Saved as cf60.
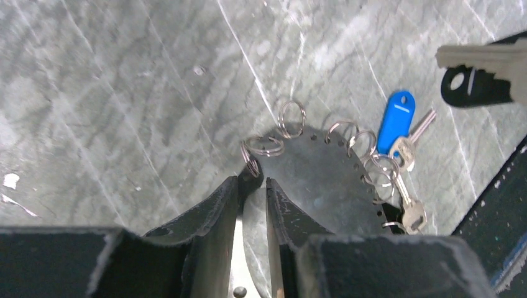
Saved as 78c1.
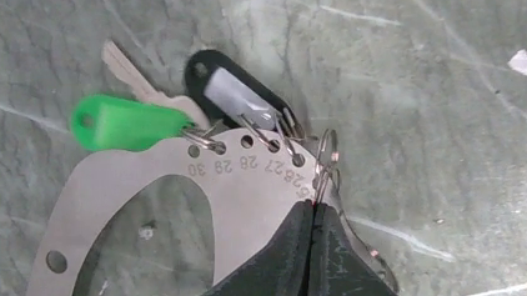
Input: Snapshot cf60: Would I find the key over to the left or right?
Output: Right
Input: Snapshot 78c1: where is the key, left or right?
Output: Left
